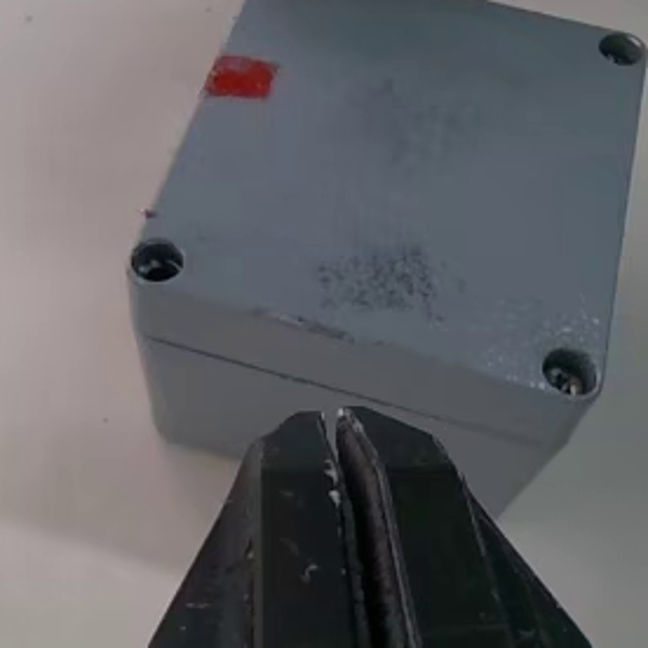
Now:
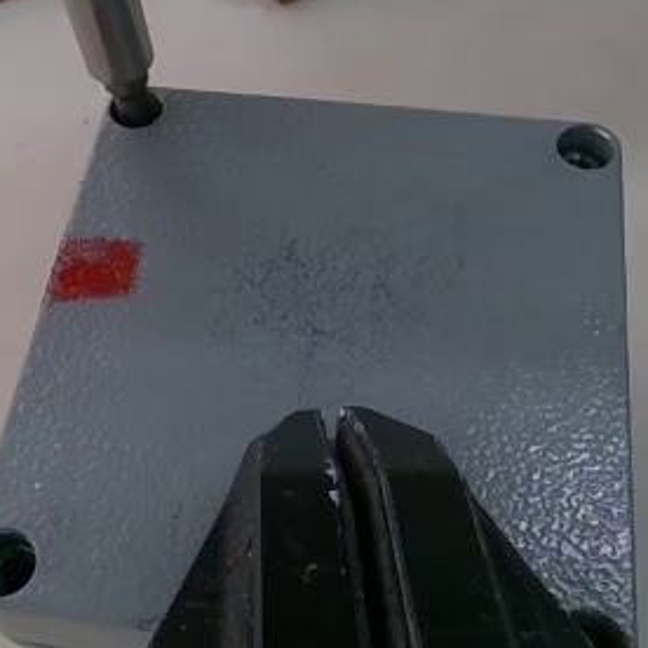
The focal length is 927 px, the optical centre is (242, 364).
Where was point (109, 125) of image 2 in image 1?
out of view
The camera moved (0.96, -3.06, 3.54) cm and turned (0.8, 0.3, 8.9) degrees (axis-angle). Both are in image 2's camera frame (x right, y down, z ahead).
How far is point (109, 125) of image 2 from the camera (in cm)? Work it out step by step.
Match in image 1: out of view, so can't triangulate
Estimated depth ≈ 11.9 cm
